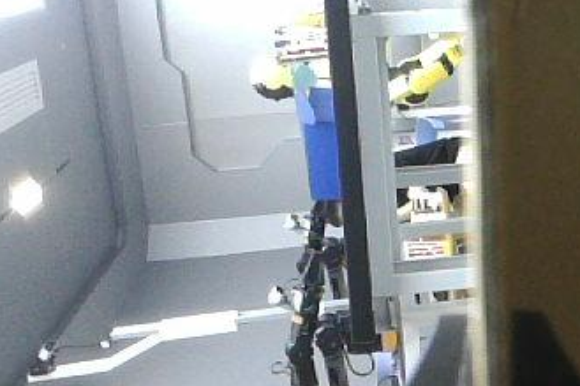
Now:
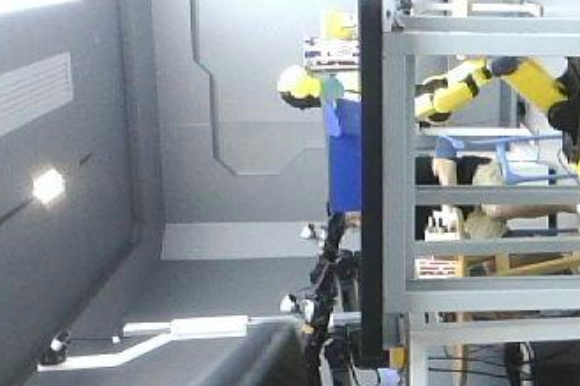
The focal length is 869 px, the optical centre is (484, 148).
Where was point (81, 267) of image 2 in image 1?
[67, 275]
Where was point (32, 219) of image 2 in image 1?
[12, 230]
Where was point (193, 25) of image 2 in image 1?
[160, 23]
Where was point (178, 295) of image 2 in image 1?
[166, 295]
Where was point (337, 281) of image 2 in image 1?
[325, 269]
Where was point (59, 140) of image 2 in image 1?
[33, 149]
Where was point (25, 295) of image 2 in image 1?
[11, 307]
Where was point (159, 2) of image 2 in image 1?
[124, 2]
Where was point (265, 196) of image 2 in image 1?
[247, 191]
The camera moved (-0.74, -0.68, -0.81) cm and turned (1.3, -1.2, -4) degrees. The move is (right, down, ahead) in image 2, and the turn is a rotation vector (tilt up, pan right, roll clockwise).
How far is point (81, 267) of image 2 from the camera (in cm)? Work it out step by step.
In image 1: (67, 275)
Lens distortion: small
With the camera's turn undone = (67, 275) rotated by (-1.3, 1.2, 4) degrees = (79, 265)
Shift in x = 79 − 81 = -2 px, too small to triangulate
Depth by eye ≈ 405.7 cm
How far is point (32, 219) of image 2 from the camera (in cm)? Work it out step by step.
In image 1: (12, 230)
Lens distortion: small
With the camera's turn undone = (12, 230) rotated by (-1.3, 1.2, 4) degrees = (29, 217)
Shift in x = 29 − 32 = -3 px, too small to triangulate
Depth by eye ≈ 366.9 cm
